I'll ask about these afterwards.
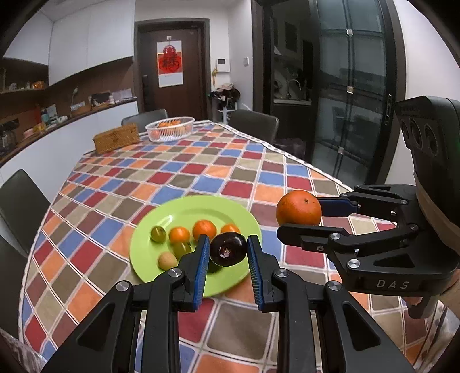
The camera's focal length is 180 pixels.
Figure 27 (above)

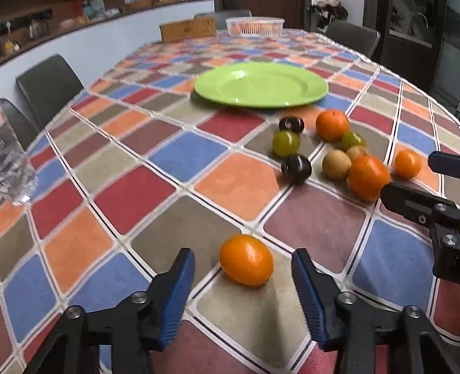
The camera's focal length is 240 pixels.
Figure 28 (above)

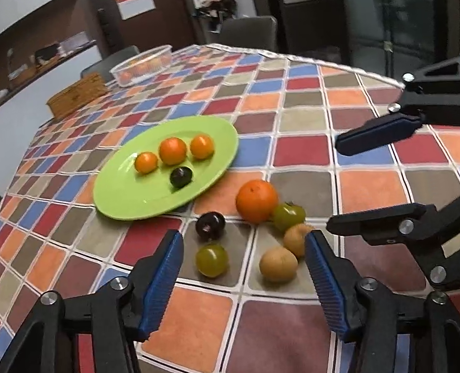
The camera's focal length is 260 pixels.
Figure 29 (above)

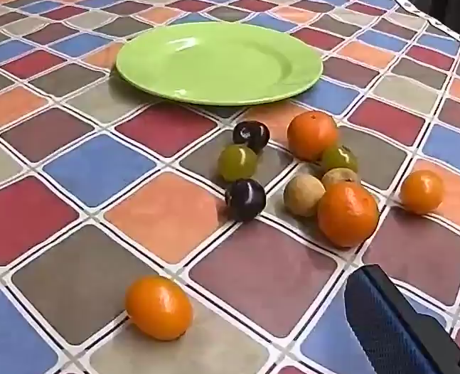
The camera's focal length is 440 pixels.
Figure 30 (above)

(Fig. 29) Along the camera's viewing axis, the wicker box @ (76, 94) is eighty-three centimetres out.
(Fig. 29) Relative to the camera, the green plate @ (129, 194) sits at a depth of thirty-two centimetres.
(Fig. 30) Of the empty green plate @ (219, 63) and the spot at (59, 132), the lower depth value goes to the spot at (59, 132).
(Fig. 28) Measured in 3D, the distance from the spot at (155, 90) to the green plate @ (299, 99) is twenty-eight centimetres.
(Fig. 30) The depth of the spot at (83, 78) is forty-four centimetres.
